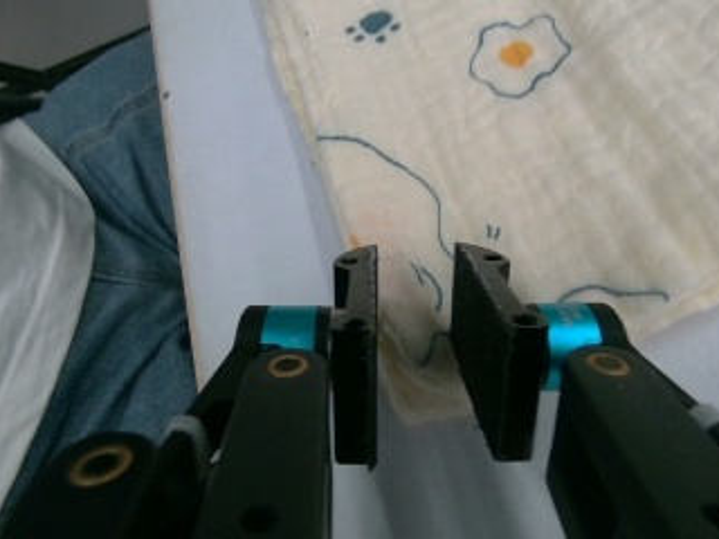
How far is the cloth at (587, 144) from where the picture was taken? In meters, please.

0.127 meters

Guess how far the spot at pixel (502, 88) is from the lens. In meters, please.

0.144 meters

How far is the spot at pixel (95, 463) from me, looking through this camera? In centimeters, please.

5.4 centimeters

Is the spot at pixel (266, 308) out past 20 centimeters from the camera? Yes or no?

no

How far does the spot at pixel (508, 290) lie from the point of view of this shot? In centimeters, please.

8.1 centimeters

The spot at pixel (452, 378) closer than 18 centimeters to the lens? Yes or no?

yes

